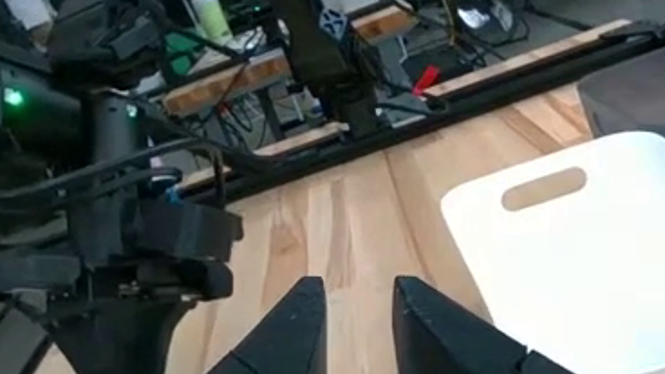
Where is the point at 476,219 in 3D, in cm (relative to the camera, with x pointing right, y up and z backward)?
(9.4, -2.1, -38.7)

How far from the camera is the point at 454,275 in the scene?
44.7cm

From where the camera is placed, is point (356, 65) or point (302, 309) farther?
point (356, 65)

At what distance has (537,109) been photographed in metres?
0.680

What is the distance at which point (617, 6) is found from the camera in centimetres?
389.0

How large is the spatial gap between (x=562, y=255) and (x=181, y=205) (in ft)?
0.830

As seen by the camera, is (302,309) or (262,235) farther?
(262,235)

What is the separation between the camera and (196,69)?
1977 mm

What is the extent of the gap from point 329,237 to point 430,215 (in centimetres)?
10.1

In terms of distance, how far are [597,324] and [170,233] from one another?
0.256m

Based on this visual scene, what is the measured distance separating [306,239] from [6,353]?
2.537 metres

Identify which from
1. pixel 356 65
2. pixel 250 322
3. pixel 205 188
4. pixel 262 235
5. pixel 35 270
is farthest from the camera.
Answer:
pixel 205 188

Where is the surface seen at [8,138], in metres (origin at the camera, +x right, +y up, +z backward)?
(-0.174, 0.026, -0.310)

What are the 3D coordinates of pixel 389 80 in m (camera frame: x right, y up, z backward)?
(0.077, 0.144, -0.808)

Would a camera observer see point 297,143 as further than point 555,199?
Yes

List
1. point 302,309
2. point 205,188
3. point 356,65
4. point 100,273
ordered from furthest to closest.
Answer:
point 205,188, point 356,65, point 100,273, point 302,309

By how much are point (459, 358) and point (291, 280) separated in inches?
18.01

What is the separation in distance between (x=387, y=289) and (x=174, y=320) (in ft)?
0.555

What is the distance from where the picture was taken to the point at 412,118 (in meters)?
0.742

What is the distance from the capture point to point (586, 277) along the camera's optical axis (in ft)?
1.275

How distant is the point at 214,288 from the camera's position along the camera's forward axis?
0.407 metres

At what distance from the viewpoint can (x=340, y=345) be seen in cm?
41.7

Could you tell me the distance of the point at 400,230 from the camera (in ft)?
1.767
